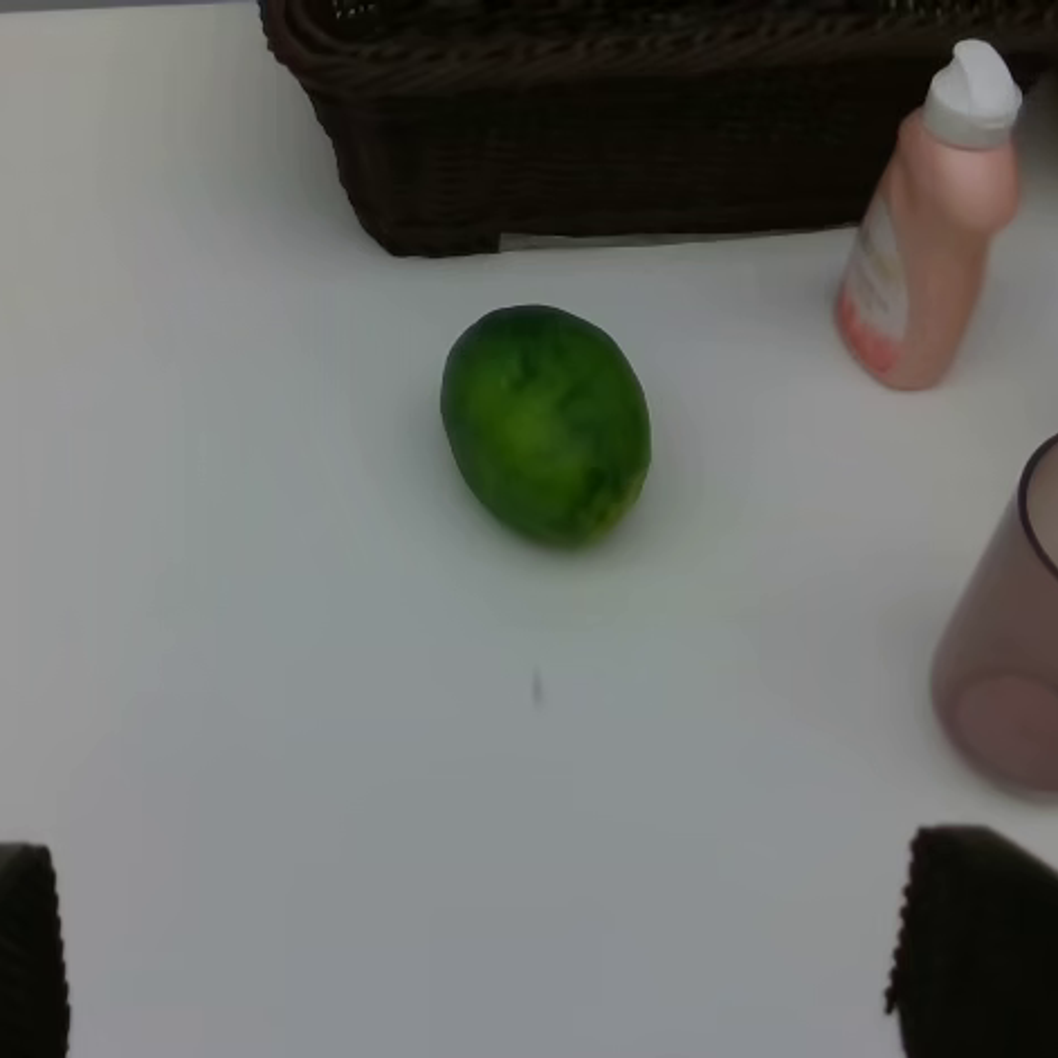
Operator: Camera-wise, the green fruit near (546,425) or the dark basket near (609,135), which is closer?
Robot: the green fruit
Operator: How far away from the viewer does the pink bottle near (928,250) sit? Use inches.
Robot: 18 in
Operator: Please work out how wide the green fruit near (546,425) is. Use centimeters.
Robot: 6 cm
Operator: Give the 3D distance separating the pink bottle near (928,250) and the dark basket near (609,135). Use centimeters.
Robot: 12 cm
